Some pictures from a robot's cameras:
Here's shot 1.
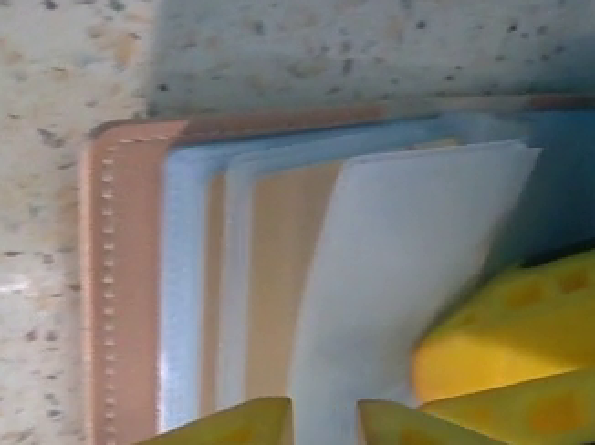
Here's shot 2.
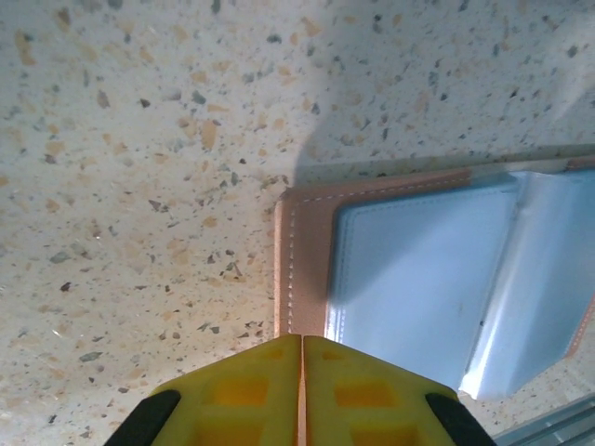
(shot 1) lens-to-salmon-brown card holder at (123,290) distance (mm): 128
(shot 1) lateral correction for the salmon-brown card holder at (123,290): left
